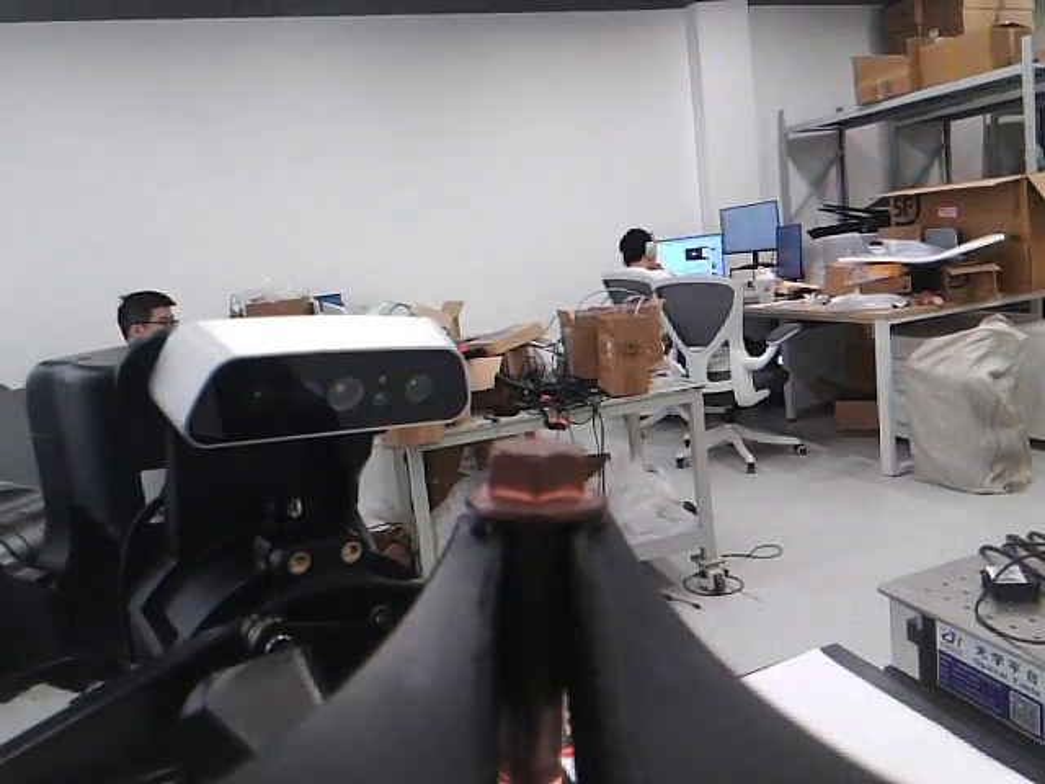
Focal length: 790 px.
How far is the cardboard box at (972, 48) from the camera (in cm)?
425.1
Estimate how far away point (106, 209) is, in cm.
365.9
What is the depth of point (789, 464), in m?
3.839
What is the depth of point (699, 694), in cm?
7.3
